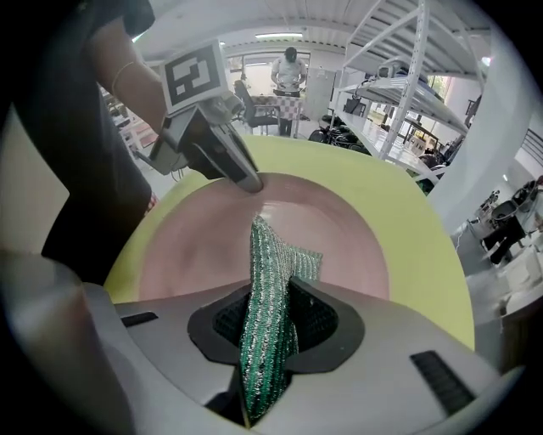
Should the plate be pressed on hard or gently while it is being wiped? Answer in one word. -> Gently
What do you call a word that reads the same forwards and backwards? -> A palindrome
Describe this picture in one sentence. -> A gripper holds a sparkly green scrubber over a pink plate on a yellow-green table, with a second gripper at the plate's edge and a person standing in the background of a workshop-like room.
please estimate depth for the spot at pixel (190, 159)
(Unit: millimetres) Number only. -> 137
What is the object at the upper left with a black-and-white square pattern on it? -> It is another gripper with a square marker attached.
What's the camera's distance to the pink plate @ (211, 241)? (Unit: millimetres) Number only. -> 151
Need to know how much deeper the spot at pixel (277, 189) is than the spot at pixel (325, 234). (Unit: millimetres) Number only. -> 37
